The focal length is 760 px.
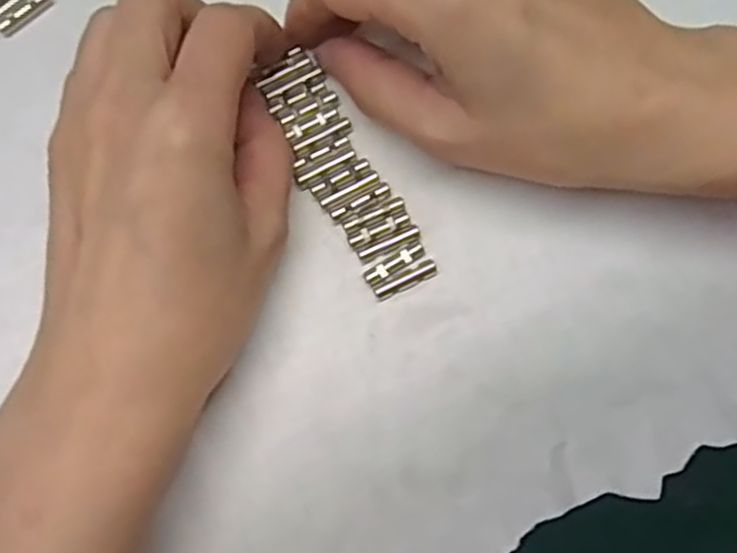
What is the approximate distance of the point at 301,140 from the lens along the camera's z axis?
23.6 centimetres

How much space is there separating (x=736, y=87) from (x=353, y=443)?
142 millimetres

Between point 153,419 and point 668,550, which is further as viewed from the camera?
point 668,550

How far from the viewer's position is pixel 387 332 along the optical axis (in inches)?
9.06

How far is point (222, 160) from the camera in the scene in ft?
0.618

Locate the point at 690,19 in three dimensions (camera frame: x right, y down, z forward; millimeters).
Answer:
(105, -85, 248)

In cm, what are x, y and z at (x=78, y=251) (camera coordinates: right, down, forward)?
(-7.3, -0.7, 18.9)

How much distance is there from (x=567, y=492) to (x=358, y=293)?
0.267 feet

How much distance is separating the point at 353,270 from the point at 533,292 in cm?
5.4

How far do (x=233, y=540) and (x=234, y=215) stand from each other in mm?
92

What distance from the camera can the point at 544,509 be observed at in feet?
0.731

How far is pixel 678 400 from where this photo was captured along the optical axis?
0.744ft

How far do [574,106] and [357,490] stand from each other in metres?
0.122

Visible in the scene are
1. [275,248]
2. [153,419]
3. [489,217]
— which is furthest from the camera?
[489,217]

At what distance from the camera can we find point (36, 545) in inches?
6.89

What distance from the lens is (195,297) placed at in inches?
7.38

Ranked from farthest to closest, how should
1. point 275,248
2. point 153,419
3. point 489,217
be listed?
point 489,217
point 275,248
point 153,419

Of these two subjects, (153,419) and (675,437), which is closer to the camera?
(153,419)

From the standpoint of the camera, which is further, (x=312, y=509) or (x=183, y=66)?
(x=312, y=509)

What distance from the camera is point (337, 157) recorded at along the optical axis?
23.5 centimetres

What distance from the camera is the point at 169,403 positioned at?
185mm

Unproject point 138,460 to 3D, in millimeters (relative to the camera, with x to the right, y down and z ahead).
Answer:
(-55, 43, 182)
